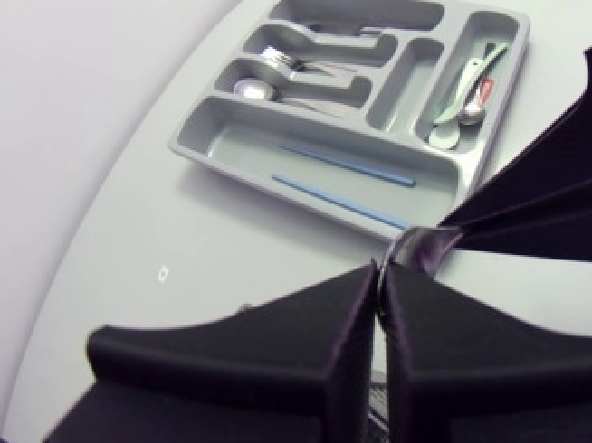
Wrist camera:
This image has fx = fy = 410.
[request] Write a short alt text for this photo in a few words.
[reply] Gripper beside a grey cutlery tray
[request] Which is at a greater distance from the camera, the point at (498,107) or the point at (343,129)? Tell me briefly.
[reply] It would be the point at (343,129).
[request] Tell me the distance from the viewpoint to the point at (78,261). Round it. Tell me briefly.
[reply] 60 cm.
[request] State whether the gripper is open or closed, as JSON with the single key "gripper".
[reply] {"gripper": "closed"}
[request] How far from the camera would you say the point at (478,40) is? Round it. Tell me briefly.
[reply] Estimated at 39 cm.
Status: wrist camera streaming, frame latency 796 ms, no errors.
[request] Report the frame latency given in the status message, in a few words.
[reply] 796 ms
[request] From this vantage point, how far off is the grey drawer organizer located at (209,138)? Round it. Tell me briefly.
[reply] Close to 53 cm.
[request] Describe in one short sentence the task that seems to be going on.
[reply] The gripper seems to be sorting cutlery into a tray.
